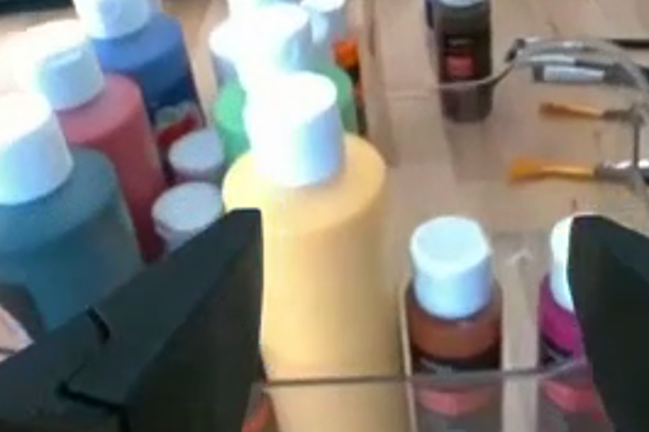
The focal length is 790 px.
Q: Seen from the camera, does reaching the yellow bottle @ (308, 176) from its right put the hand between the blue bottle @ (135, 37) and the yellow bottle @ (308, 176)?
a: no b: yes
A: a
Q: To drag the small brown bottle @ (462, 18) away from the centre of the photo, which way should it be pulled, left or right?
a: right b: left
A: a
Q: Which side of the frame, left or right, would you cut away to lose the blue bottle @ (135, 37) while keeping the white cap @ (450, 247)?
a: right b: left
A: b
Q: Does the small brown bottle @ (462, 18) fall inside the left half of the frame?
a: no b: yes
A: a
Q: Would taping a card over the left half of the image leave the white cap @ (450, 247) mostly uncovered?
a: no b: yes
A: b
